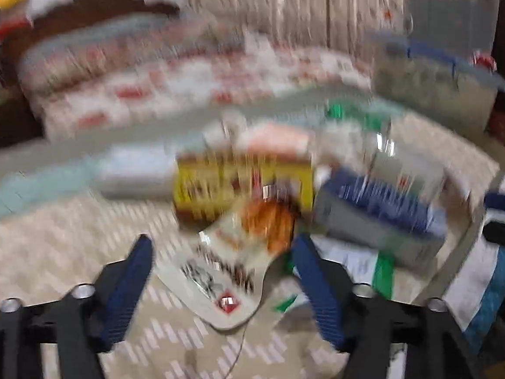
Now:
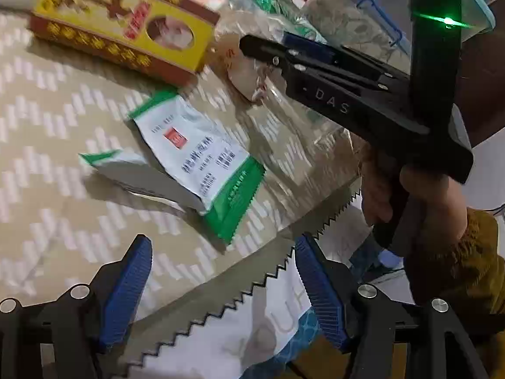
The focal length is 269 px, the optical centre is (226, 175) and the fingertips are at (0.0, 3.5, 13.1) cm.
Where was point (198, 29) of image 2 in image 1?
[301, 175]
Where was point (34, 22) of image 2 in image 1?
[179, 211]
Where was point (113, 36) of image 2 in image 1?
[244, 205]
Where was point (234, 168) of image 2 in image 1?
[371, 270]
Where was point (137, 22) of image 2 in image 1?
[256, 188]
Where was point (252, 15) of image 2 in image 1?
[333, 134]
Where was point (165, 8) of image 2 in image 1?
[271, 170]
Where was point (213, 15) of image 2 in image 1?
[305, 157]
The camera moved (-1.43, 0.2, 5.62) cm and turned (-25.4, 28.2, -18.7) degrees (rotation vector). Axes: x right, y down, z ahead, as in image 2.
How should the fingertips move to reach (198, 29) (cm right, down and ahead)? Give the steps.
In image 1: (301, 175)
Lens distortion: too large to triangulate
Depth: about 16.9 cm
Right of the camera: about -2.0 cm
Down from the camera: about -10.3 cm
Offset = (right, down, depth) - fingertips = (-2.0, -10.3, 16.9) - (0.0, 3.5, 13.1) = (-2.0, -13.8, 3.8) cm
Is that point where the fingertips would close? no
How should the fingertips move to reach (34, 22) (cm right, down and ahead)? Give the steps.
In image 1: (179, 211)
Lens distortion: too large to triangulate
Depth: about 11.3 cm
Right of the camera: about -11.8 cm
Down from the camera: about -9.4 cm
Offset = (right, down, depth) - fingertips = (-11.8, -9.4, 11.3) - (0.0, 3.5, 13.1) = (-11.8, -12.9, -1.8) cm
Is that point where the fingertips would close? no
